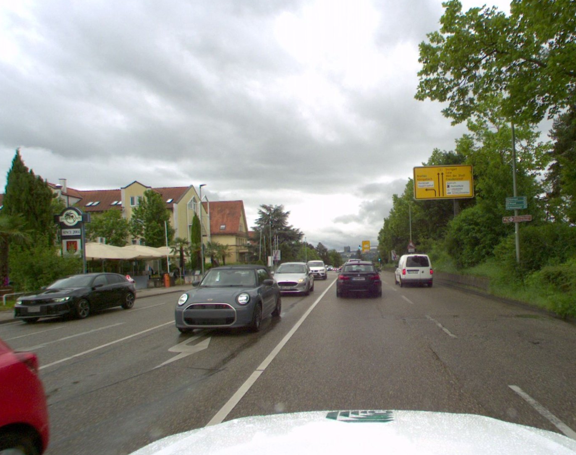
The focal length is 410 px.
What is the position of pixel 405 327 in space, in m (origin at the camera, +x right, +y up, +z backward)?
(2.57, -2.13, -8.43)

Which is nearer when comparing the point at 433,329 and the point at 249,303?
the point at 433,329

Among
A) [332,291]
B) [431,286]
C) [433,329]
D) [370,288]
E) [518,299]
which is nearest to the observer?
[433,329]

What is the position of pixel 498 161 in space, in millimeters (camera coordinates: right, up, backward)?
(11509, 3594, -20872)

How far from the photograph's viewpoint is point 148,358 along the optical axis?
21.7 feet

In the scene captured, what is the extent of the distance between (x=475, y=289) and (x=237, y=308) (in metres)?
12.4

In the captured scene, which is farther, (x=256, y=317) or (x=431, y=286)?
(x=431, y=286)

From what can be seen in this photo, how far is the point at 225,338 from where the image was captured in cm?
801

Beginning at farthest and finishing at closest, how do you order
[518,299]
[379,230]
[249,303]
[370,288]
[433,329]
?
1. [379,230]
2. [370,288]
3. [518,299]
4. [249,303]
5. [433,329]

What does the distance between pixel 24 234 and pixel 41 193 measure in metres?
4.72

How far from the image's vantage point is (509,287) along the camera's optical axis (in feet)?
43.2

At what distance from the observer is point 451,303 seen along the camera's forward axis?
39.9 feet

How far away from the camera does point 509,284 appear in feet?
44.0

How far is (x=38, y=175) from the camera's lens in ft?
78.5

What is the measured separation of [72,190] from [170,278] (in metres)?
45.8

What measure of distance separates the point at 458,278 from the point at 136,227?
4385 cm

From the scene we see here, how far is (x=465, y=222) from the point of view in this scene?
19.5m

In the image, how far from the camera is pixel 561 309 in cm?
927

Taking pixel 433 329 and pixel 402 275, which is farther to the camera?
pixel 402 275

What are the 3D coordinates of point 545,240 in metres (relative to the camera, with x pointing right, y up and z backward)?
(9.30, -0.43, -13.38)

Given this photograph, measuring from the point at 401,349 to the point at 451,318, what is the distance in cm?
373

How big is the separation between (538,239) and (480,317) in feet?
21.6

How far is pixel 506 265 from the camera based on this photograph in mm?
15307
